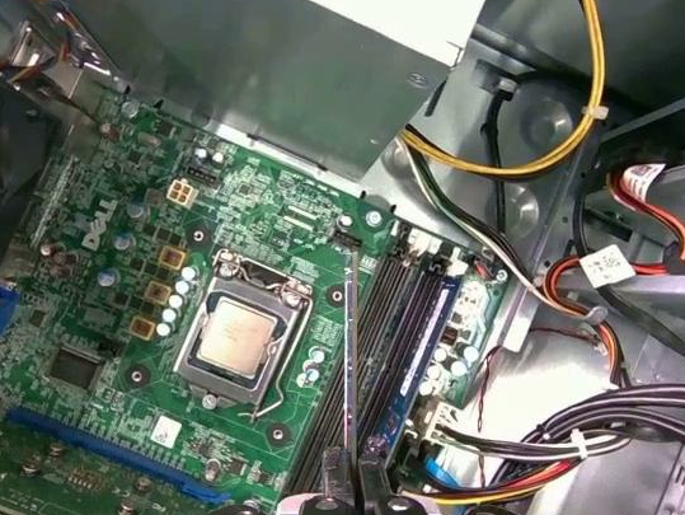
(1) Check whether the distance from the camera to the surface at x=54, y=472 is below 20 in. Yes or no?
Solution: Yes
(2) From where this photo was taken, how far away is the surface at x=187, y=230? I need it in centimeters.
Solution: 24.7 cm from the camera.
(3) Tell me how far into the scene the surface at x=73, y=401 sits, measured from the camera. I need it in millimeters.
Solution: 237 mm, roughly.
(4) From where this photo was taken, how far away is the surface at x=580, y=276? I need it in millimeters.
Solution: 232 mm, roughly.
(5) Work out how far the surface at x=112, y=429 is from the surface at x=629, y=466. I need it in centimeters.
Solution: About 28.5 cm.
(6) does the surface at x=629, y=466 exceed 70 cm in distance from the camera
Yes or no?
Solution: No
